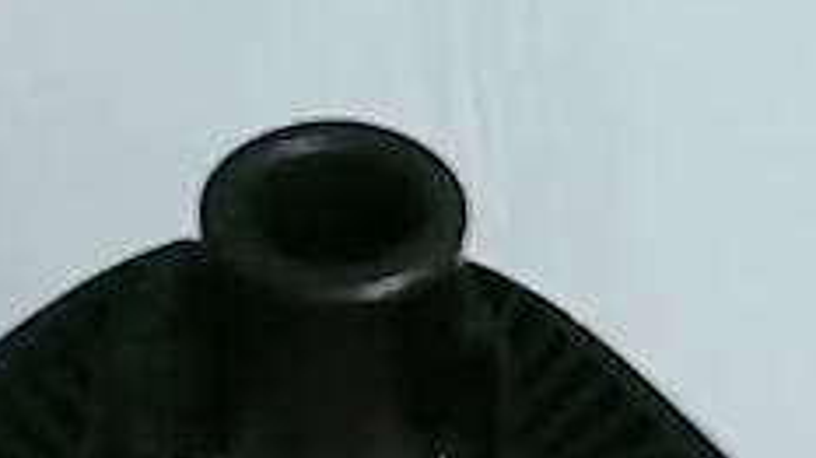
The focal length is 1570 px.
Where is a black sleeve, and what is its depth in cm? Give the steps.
Position in the image: (330, 456)
Opposite edges: (217, 365), (470, 372)
Apparent span = √((470 − 217)² + (372 − 365)²) = 253 px
True span ≈ 2.0 cm
Distance = focal length × true span / apparent span = 1570 × 2.0 / 253 = 12.4 cm
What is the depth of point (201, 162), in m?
0.296
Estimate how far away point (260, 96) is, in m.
0.301
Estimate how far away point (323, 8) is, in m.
0.309
